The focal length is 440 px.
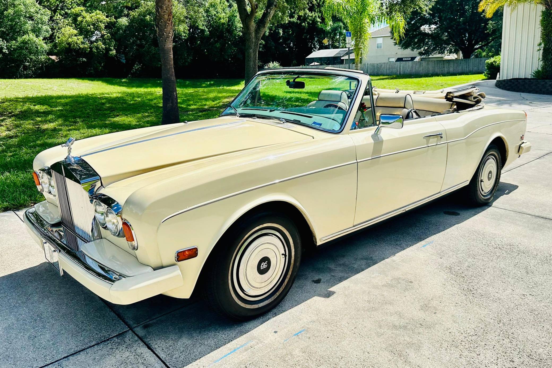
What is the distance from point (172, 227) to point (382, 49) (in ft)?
187

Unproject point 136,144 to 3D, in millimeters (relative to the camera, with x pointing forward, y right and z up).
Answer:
(3467, -1109, 312)

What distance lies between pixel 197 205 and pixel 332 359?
47.2 inches

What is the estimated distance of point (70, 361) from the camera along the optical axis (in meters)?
2.58

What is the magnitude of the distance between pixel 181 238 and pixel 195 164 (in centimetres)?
61

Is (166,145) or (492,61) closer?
(166,145)

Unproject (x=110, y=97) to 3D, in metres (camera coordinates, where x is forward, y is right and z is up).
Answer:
(14.74, -5.58, 2.93)

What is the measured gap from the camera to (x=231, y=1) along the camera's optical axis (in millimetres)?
34688

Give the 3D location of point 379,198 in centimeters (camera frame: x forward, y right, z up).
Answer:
(365, 86, -12)

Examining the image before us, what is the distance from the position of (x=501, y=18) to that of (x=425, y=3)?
7.04 metres

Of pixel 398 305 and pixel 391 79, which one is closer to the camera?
pixel 398 305

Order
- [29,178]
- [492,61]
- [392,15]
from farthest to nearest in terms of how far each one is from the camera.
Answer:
[492,61] > [392,15] > [29,178]

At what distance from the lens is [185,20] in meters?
17.9

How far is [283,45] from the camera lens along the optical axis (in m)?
37.3

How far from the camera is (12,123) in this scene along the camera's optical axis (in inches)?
411

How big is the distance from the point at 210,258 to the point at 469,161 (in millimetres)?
3151

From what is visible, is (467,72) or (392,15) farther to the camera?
(467,72)

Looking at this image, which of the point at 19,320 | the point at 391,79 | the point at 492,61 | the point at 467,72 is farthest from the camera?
the point at 467,72

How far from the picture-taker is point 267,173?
287 centimetres

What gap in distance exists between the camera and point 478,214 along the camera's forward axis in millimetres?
4871

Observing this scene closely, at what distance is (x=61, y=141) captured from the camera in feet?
29.1

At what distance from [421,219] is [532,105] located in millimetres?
11468

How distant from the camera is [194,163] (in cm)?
294
